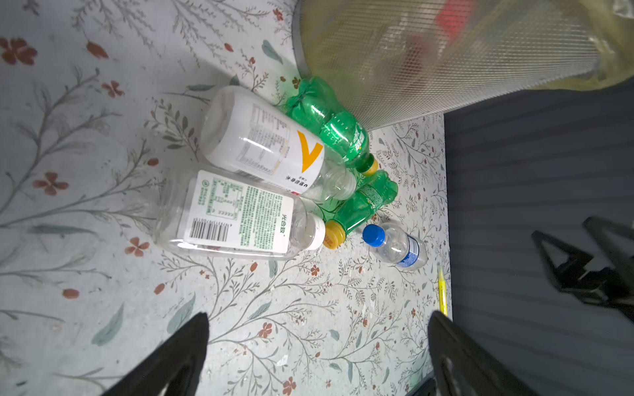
Q: With respect to the white-labelled bottle at (x=254, y=142), does a leftward slide of the gripper in the camera image move it away from it or toward it?
A: toward it
Q: To drag a cursor across this photo from the white-labelled bottle at (x=254, y=142) to the blue cap at (x=373, y=231), which way would you move the mouse, right or left?
A: right
